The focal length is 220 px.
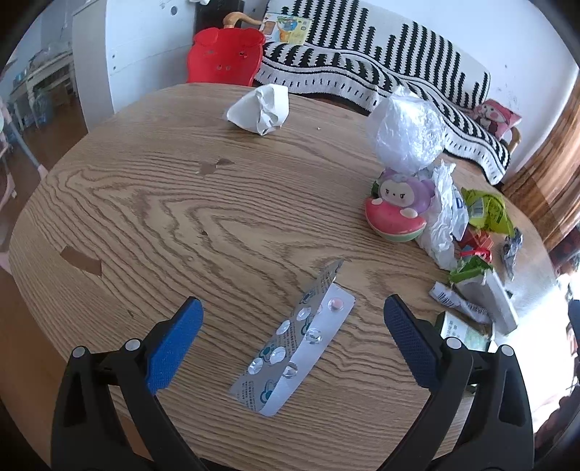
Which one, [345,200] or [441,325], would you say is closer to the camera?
[441,325]

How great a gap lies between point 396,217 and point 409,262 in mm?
55

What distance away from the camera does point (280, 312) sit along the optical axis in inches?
6.00

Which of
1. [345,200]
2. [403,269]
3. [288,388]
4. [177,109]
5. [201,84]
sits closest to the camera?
[288,388]

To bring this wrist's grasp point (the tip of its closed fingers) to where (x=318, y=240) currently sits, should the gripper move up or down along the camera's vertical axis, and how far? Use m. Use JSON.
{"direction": "up", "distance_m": 0.030}

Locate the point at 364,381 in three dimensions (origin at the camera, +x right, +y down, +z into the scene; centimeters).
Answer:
(5.3, 10.6, 13.0)

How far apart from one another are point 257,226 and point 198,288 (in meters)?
0.073

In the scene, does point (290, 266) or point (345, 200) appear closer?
point (290, 266)

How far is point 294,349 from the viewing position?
0.352 feet

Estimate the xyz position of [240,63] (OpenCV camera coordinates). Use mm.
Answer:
(-203, -697, 693)

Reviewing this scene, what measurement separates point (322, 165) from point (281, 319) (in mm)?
188

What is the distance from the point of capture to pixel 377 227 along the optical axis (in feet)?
0.622

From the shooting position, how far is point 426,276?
0.636 ft

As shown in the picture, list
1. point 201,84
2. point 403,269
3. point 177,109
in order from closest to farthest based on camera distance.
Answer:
1. point 403,269
2. point 177,109
3. point 201,84

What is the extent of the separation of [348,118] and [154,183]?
348mm

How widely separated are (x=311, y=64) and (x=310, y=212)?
33.86 inches

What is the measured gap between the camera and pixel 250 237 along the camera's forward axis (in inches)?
7.25

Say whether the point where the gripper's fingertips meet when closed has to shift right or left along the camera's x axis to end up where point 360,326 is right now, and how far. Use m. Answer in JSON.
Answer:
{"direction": "right", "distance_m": 0.054}

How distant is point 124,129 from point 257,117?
0.226m

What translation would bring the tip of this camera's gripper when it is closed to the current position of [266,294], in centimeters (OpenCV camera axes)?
(-1.7, 0.9, 2.8)

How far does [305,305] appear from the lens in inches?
5.32

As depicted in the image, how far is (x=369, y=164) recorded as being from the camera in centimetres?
28.6

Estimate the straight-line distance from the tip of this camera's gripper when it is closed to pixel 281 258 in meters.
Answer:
0.051

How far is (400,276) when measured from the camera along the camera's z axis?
188 millimetres

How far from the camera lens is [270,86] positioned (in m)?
0.233

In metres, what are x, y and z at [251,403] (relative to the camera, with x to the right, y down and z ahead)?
(-0.021, 0.088, 0.092)

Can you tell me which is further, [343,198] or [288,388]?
[343,198]
